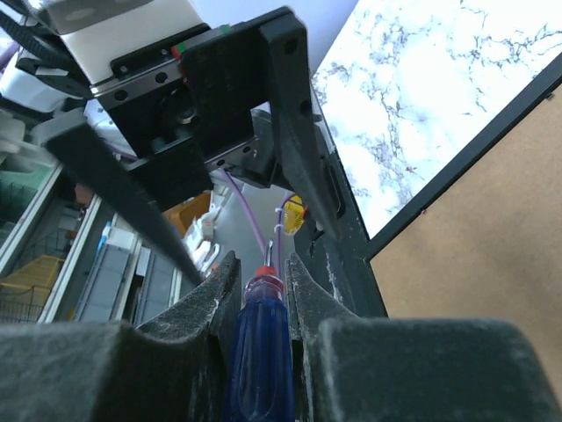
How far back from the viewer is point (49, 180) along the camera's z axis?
7.537 feet

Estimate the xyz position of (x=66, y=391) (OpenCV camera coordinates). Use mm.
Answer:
(-19, 16, 30)

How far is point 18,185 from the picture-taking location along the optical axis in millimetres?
2223

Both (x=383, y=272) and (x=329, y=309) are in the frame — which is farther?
(x=383, y=272)

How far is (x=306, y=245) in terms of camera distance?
18.37 inches

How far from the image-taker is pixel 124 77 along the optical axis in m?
0.15

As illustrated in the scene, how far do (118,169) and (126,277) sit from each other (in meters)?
2.17

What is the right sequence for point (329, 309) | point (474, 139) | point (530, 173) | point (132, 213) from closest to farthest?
point (329, 309) → point (132, 213) → point (530, 173) → point (474, 139)

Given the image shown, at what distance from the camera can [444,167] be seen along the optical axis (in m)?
0.28

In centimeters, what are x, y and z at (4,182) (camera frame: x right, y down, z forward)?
(-180.5, -20.1, 219.8)

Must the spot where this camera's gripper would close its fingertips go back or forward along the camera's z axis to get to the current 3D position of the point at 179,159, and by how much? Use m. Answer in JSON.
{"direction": "forward", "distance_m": 0.044}

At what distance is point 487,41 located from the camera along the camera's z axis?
29.4 centimetres

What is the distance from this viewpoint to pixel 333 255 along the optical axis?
0.41m

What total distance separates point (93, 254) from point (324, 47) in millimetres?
2032

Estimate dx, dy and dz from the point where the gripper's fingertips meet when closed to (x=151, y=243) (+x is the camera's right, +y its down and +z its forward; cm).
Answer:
(-6.0, -0.4, 2.2)

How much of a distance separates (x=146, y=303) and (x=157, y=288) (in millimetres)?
127

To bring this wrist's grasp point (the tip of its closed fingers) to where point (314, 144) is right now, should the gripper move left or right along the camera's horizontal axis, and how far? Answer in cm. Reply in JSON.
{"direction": "right", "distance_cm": 2.3}

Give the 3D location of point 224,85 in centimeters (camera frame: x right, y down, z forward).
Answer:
(-3.0, -6.5, 17.5)

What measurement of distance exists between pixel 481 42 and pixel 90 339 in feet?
1.21

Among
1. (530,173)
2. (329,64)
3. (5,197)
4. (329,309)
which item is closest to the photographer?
(329,309)

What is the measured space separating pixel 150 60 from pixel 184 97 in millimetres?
26

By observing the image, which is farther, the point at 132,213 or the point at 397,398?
the point at 132,213

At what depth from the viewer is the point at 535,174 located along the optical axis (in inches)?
8.51

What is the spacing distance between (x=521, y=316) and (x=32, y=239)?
2.56m

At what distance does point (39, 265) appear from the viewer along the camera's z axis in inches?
77.76

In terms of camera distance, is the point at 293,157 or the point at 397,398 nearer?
the point at 397,398

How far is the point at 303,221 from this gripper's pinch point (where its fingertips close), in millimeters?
351
